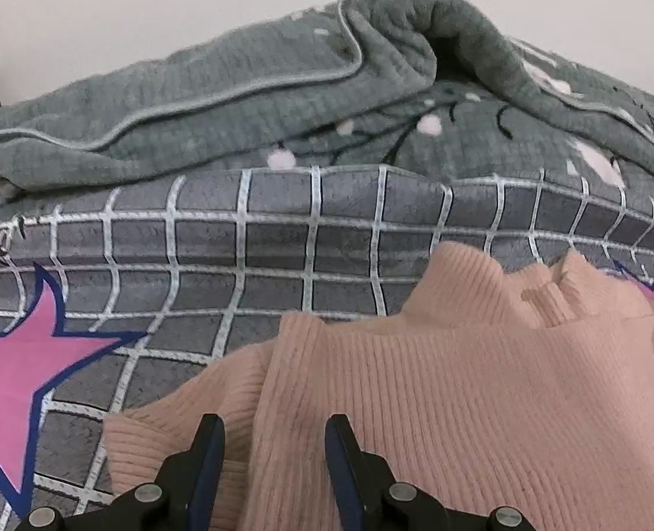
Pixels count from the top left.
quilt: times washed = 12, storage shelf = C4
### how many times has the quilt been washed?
12 times

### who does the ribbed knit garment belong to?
I can't tell who owns it from the photo.

### Given point (258, 160) and the pink ribbed knit sweater at pixel (485, 424), return the one farther from the camera.
point (258, 160)

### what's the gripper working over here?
It's over what looks like a bed or similar surface covered in grey checked fabric with a star print.

### depth of the rumpled grey-green quilt at pixel (221, 113)
237 mm

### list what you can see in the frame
A pink ribbed knit garment, a grey checked cloth with pink stars, a rumpled grey-green quilt, a pale wall behind, and two black gripper fingers.

